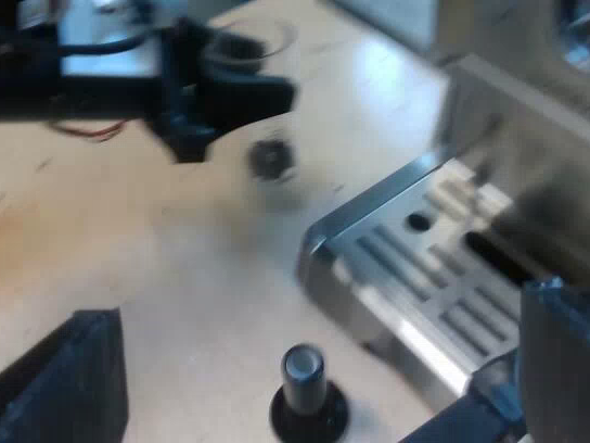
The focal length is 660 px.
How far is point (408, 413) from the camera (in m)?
0.423
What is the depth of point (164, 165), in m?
0.593
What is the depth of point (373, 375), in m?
0.442
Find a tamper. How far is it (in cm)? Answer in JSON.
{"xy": [306, 400], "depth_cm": 38.3}
